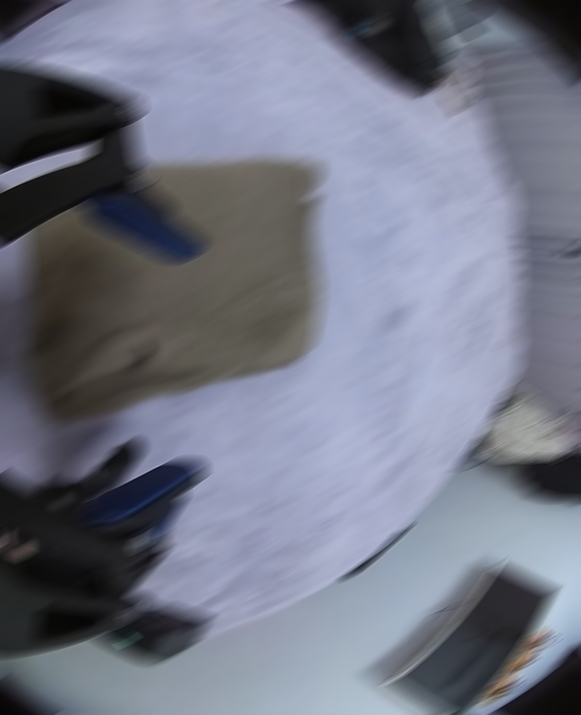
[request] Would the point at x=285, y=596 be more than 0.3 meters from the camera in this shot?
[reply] Yes.
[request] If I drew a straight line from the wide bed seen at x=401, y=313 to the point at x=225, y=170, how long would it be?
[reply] 0.320 meters.
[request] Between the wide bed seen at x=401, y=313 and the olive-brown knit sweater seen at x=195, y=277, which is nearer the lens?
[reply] The olive-brown knit sweater.
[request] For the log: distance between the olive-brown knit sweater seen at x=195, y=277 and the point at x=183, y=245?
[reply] 0.156 meters.
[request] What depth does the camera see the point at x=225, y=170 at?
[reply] 0.240 meters.
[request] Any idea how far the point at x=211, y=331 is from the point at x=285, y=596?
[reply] 0.484 meters.
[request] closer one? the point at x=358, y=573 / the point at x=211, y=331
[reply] The point at x=211, y=331.
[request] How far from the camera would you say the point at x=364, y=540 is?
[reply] 0.446 meters.
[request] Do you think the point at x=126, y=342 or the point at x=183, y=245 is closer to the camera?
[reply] The point at x=183, y=245.
